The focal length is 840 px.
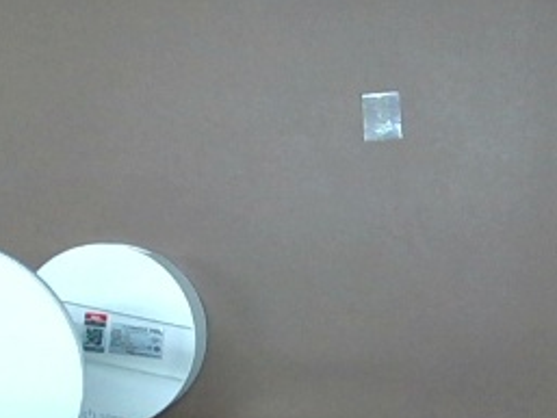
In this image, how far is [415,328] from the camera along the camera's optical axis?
535mm

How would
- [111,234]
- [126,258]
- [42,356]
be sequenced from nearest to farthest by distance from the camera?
1. [42,356]
2. [126,258]
3. [111,234]

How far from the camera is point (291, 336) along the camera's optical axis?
0.543m

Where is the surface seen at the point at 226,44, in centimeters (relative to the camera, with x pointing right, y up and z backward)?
(-3.3, 10.3, -55.9)

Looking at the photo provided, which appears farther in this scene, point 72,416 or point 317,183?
point 317,183

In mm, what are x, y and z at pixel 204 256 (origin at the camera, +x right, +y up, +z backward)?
(-48, -32, -552)

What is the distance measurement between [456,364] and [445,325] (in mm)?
26

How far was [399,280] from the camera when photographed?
0.538 metres

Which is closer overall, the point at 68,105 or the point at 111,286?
the point at 111,286

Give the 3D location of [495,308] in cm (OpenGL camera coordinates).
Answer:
(13.9, -6.4, -53.1)

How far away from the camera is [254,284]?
54.8 cm

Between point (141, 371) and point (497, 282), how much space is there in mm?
233

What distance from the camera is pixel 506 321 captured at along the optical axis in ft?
1.737

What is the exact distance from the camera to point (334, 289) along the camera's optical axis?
0.542 metres

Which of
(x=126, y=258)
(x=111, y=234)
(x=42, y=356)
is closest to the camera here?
(x=42, y=356)

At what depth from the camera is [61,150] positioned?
566mm

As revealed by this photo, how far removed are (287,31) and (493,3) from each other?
5.11 inches

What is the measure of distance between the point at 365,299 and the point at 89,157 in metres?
0.203

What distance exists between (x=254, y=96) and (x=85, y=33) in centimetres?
11.8

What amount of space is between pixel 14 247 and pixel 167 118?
0.441 feet

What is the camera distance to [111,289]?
0.525 meters

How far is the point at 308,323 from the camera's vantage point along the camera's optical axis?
54.2 cm

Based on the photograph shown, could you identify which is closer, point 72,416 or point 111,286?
point 72,416
